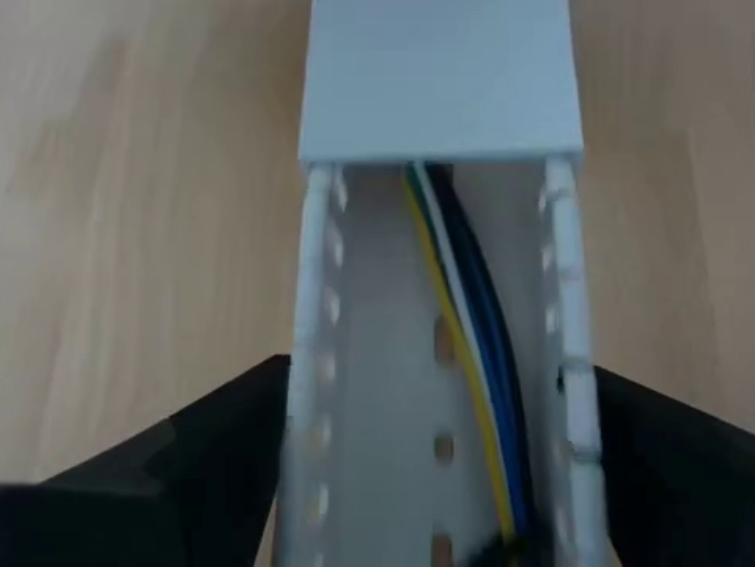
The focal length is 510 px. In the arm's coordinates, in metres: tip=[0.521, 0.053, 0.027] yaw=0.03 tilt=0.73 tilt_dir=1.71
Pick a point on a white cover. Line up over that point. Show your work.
White cover: at (438, 79)
Spot straight below the gripper: (434, 391)
Gap right in the picture ≈ 0.004 m
Gap up in the picture ≈ 0.053 m
Picture right, in the arm's axes = (cos(yaw), sin(yaw)) = (cos(0.03), sin(0.03)) = (1.000, 0.030)
Picture up, in the arm's axes = (-sin(yaw), cos(yaw)) = (-0.030, 1.000)
Move = gap right * picture right + gap up * picture up = 0.004 * (1.000, 0.030) + 0.053 * (-0.030, 1.000) = (0.002, 0.053) m
New position = tip + move = (0.521, 0.053) + (0.002, 0.053) = (0.523, 0.106) m
Length of the move = sqrt(0.002^2 + 0.053^2) = 0.053 m
Lined up before the move (within 0.02 m)? 0.053 >= 0.02, so no
